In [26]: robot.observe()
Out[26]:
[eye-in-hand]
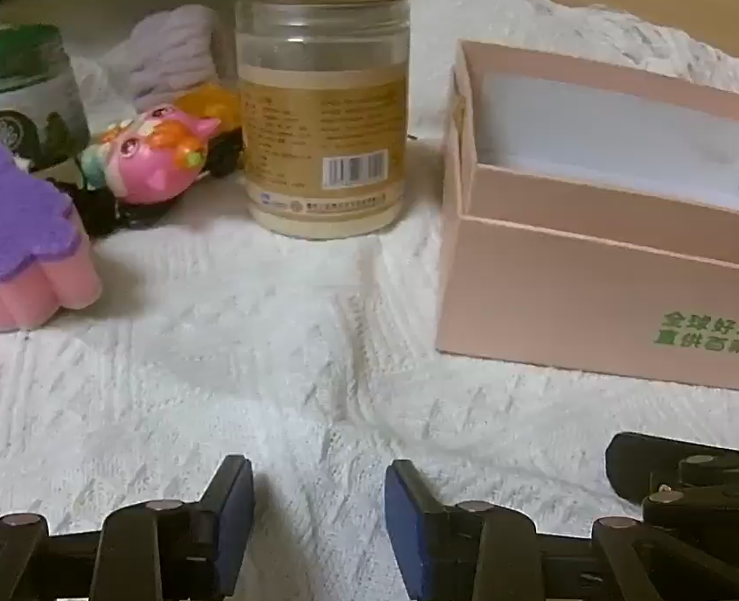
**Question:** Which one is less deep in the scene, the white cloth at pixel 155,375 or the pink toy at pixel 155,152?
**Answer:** The white cloth, it seems.

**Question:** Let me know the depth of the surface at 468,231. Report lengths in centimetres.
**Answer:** Somewhere near 19 centimeters.

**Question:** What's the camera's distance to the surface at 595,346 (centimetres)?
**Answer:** Around 21 centimeters.

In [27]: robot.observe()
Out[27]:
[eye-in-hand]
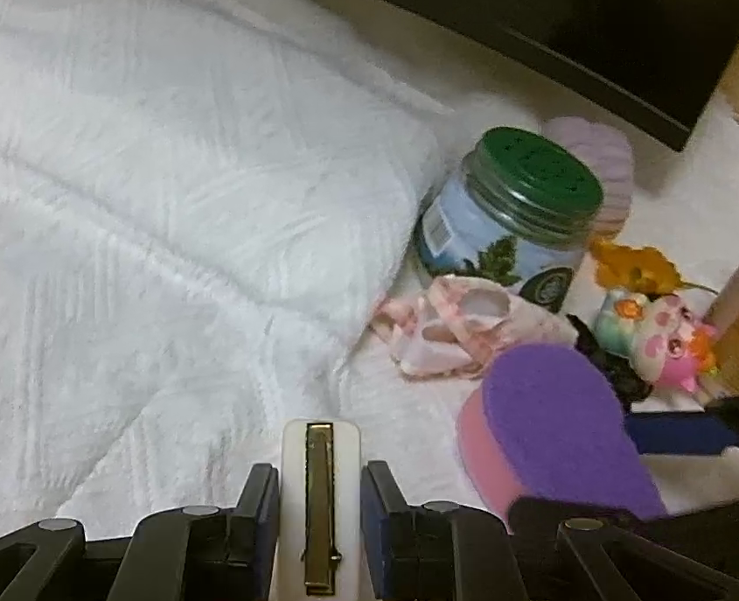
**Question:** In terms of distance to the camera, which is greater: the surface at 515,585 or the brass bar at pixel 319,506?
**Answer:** The more distant is the brass bar at pixel 319,506.

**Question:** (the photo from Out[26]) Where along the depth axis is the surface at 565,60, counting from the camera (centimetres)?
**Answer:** 34 centimeters.

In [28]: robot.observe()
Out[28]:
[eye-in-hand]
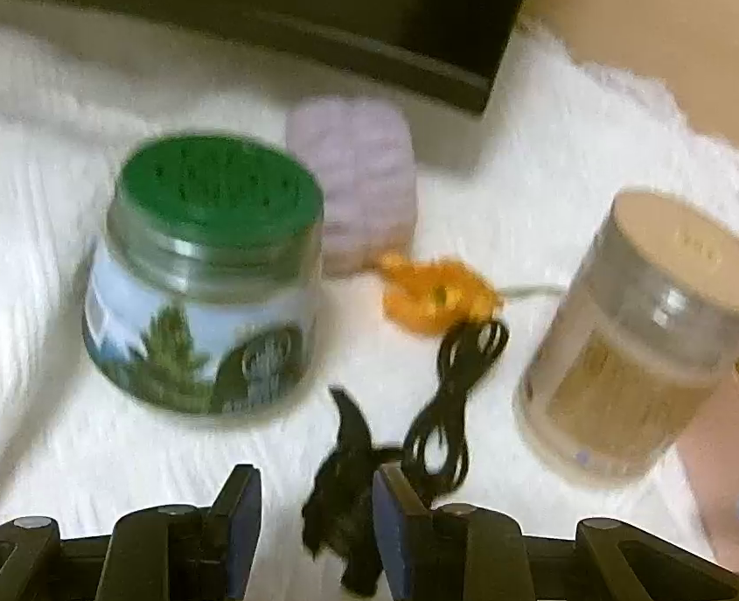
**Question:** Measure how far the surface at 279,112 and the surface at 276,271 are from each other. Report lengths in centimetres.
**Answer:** Roughly 18 centimeters in a straight line.

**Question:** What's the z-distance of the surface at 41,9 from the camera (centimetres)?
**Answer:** Depth: 34 centimeters.

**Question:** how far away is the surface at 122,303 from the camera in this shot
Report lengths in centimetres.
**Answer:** 19 centimeters from the camera.

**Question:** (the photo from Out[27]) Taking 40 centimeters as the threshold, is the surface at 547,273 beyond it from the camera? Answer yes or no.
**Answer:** No

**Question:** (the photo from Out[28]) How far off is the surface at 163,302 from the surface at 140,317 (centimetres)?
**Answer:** Just about 1 centimeter.

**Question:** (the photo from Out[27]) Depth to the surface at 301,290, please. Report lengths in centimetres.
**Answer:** The camera is 29 centimeters from the surface at 301,290.

